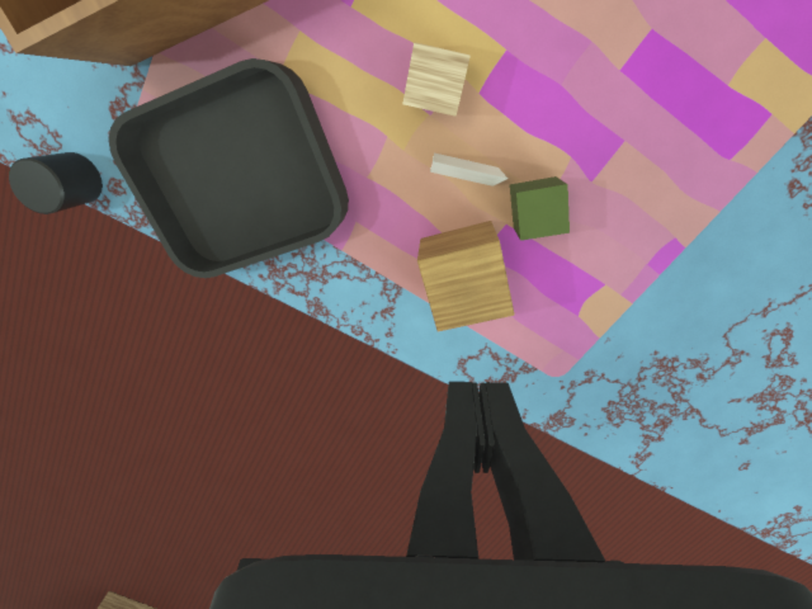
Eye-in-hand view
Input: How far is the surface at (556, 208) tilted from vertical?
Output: 90 deg
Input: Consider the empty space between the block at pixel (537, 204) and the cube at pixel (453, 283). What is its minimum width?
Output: 14 mm
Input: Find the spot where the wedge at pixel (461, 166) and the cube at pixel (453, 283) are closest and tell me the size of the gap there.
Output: 24 mm
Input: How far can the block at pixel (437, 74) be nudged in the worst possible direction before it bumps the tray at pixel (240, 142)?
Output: 59 mm
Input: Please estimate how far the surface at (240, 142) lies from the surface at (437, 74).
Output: 144 mm
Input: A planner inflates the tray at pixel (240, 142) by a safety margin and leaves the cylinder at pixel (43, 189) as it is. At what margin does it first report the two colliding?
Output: 36 mm
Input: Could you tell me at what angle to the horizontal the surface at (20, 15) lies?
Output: 90 deg
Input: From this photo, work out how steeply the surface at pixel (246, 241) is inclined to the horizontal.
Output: 0 deg
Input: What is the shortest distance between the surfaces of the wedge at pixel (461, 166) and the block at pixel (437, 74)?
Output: 26 mm
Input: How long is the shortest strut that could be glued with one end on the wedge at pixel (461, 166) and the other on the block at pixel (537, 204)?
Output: 11 mm
